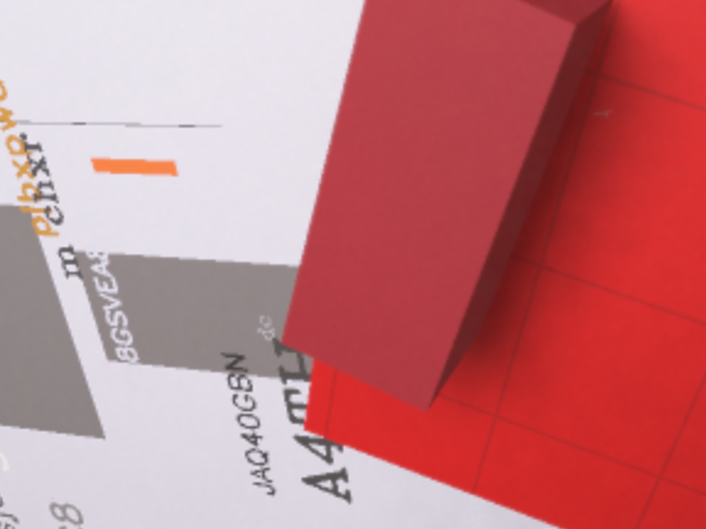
the block at (435, 153) to the surface at (388, 522) straight line: 13.0 cm
the block at (435, 153) camera distance: 15.5 cm
lens-to-surface at (648, 150) distance: 17.5 cm
distance camera to the surface at (665, 312): 18.6 cm
the surface at (660, 6) distance from viewpoint: 16.4 cm
lens-to-surface at (388, 522) distance: 24.6 cm
camera range to the surface at (496, 390): 21.3 cm
